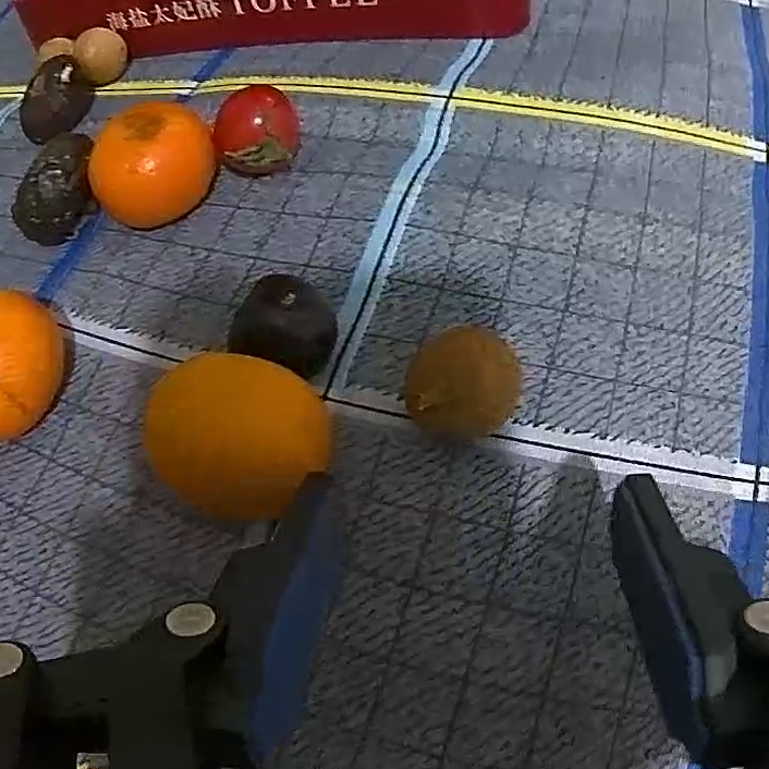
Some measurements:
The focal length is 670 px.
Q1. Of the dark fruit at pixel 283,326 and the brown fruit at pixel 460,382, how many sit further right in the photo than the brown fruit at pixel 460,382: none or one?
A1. none

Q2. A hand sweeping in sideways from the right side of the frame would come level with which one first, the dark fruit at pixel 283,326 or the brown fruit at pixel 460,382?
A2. the brown fruit

